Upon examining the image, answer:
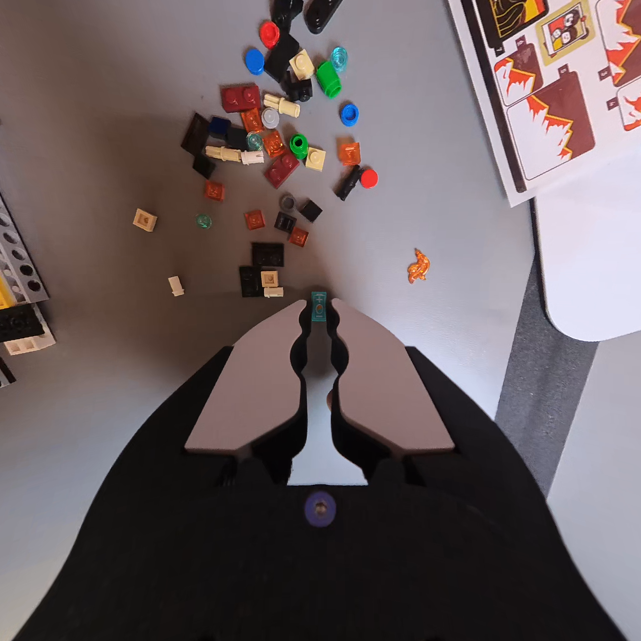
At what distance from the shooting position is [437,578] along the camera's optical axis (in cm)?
4.2

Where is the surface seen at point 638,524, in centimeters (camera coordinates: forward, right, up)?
(18.8, 22.2, -14.3)

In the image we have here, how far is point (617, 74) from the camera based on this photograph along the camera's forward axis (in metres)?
0.109

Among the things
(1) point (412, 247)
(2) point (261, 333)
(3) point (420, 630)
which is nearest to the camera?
(3) point (420, 630)

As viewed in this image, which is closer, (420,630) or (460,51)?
(420,630)

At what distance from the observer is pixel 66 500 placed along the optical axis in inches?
7.25

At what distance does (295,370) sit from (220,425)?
1.11 inches

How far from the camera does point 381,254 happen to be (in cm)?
13.9

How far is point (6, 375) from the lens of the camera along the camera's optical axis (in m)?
0.155

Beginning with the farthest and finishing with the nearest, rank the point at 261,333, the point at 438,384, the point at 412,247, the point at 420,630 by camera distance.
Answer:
the point at 412,247 > the point at 261,333 > the point at 438,384 > the point at 420,630

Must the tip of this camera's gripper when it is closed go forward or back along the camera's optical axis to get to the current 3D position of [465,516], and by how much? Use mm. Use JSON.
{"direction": "back", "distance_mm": 96}

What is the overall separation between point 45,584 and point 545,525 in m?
0.341

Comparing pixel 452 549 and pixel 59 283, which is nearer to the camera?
pixel 452 549

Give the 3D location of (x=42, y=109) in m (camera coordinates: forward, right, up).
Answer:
(0.121, -0.126, 0.095)

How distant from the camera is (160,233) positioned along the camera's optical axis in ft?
0.447

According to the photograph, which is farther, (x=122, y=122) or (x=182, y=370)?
(x=182, y=370)

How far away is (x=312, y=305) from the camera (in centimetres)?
14.5

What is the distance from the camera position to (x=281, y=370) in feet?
0.281

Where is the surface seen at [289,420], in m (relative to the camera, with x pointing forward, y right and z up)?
(0.070, -0.008, -0.026)

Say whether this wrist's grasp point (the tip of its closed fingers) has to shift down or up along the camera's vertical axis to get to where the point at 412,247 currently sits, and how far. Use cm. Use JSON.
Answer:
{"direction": "up", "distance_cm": 2.9}

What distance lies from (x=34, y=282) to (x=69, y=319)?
2.4cm

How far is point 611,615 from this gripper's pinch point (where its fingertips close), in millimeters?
343

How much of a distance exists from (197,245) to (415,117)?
120 millimetres

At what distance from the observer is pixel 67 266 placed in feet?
0.462

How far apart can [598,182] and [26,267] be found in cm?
28.2

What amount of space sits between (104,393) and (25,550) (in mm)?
156

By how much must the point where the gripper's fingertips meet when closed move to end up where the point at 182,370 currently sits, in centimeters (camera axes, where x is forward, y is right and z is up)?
(1.3, -8.0, -3.8)
